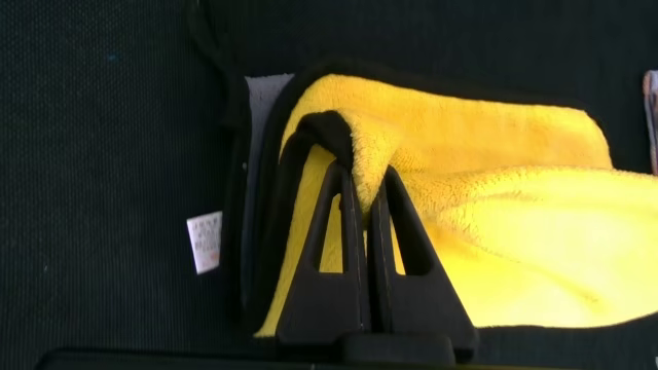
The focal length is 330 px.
Along its longest axis, how long is the white label at pixel (206, 242), in centimetres? 2.5
